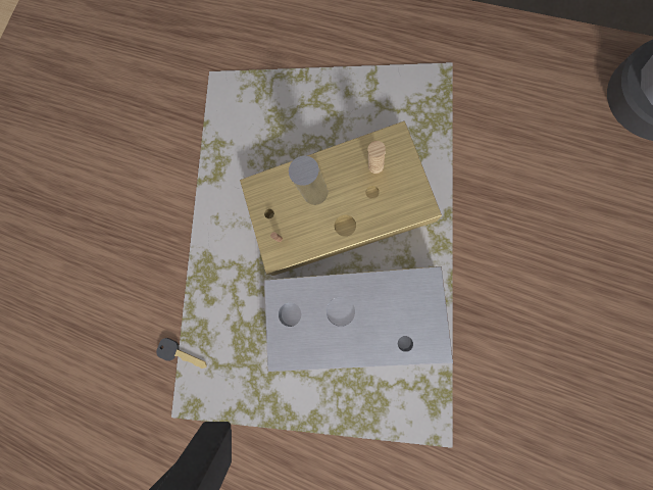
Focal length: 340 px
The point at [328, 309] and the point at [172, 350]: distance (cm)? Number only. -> 16
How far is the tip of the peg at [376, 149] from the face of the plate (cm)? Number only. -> 4
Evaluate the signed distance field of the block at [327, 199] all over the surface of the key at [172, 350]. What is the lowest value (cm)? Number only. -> 10
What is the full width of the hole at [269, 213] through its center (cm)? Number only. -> 1
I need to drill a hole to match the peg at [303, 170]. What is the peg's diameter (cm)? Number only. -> 2
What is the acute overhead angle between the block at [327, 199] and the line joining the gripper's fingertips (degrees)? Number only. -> 18
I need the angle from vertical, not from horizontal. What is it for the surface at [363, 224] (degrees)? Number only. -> 90
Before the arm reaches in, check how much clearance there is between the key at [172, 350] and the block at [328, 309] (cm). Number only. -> 7
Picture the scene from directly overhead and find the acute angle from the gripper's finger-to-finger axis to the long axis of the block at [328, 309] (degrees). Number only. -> 4
